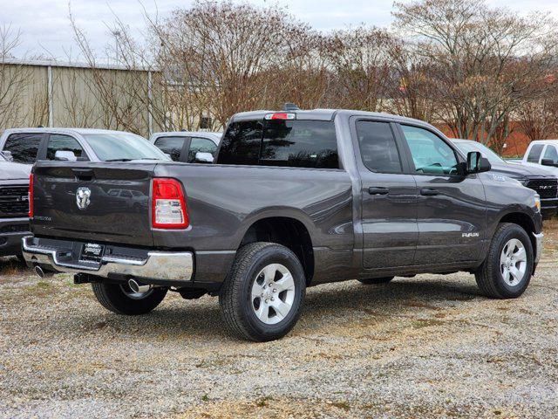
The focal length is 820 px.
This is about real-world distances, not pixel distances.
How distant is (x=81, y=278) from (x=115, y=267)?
57cm

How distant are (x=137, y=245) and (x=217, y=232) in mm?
594

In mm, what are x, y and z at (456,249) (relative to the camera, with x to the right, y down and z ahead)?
(1723, 385, 7996)

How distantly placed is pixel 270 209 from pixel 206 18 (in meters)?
15.9

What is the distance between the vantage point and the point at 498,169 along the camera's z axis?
15.4 metres

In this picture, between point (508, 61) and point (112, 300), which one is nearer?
point (112, 300)

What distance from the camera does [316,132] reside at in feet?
23.9

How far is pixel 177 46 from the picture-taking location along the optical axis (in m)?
21.1

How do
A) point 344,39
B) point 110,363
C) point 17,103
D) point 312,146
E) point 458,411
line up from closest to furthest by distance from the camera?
point 458,411
point 110,363
point 312,146
point 17,103
point 344,39

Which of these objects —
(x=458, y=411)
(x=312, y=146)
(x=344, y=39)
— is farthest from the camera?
(x=344, y=39)

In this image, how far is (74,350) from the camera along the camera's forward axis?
6.17 meters

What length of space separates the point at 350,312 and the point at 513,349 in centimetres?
189

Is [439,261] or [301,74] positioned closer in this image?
[439,261]

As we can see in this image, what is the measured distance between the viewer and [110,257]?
6.11 m

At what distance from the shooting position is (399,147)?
7.66m

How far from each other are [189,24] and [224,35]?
1.00 m

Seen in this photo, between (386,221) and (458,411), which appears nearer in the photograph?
(458,411)

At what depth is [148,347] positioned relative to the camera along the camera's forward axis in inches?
247

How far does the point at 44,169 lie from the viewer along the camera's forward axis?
21.9ft

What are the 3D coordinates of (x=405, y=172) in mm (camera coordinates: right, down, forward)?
(1173, -343, 7613)

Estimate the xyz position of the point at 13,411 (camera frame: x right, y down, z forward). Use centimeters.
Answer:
(-151, 115, 469)

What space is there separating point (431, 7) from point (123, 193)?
3186 cm

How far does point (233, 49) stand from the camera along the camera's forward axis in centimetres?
2080
